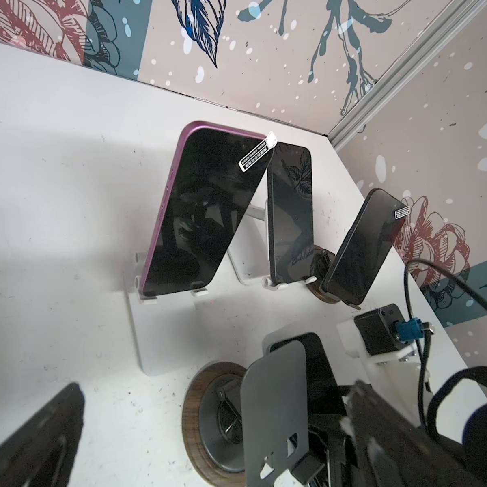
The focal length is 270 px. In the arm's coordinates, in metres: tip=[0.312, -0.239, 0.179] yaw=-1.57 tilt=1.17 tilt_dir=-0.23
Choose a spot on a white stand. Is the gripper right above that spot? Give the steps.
White stand: at (168, 330)
Spot straight below the gripper: (110, 432)
Error right in the picture: about 0.038 m
Error up in the picture: about 0.078 m
Picture right, in the arm's axes = (cos(yaw), sin(yaw)) = (cos(-1.57), sin(-1.57)) = (0.001, -1.000)
Picture up, in the arm's axes = (-sin(yaw), cos(yaw)) = (1.000, 0.001)
Move = error right * picture right + error up * picture up = 0.038 * (0.001, -1.000) + 0.078 * (1.000, 0.001) = (0.078, -0.038) m
Goal = tip + move = (0.312, -0.239) + (0.078, -0.038) = (0.390, -0.277) m
Distance to move = sqrt(0.078^2 + (-0.038)^2) = 0.087 m
Lined up (within 0.02 m)? 0.087 >= 0.02, so no
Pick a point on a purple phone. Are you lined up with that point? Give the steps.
Purple phone: at (209, 190)
Spot straight below the gripper: (110, 432)
Error right in the picture: about 0.011 m
Error up in the picture: about 0.123 m
Picture right, in the arm's axes = (cos(yaw), sin(yaw)) = (cos(-1.57), sin(-1.57)) = (0.001, -1.000)
Picture up, in the arm's axes = (-sin(yaw), cos(yaw)) = (1.000, 0.001)
Move = error right * picture right + error up * picture up = 0.011 * (0.001, -1.000) + 0.123 * (1.000, 0.001) = (0.123, -0.011) m
Goal = tip + move = (0.312, -0.239) + (0.123, -0.011) = (0.435, -0.250) m
Distance to move = sqrt(0.123^2 + (-0.011)^2) = 0.123 m
Lined up (within 0.02 m)? 0.123 >= 0.02, so no
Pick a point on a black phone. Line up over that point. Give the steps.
Black phone: at (368, 240)
Spot straight below the gripper: (110, 432)
Error right in the picture: about 0.278 m
Error up in the picture: about 0.202 m
Picture right, in the arm's axes = (cos(yaw), sin(yaw)) = (cos(-1.57), sin(-1.57)) = (0.001, -1.000)
Picture up, in the arm's axes = (-sin(yaw), cos(yaw)) = (1.000, 0.001)
Move = error right * picture right + error up * picture up = 0.278 * (0.001, -1.000) + 0.202 * (1.000, 0.001) = (0.202, -0.278) m
Goal = tip + move = (0.312, -0.239) + (0.202, -0.278) = (0.514, -0.517) m
Distance to move = sqrt(0.202^2 + (-0.278)^2) = 0.344 m
Lined up before moving (within 0.02 m)? 0.344 >= 0.02, so no
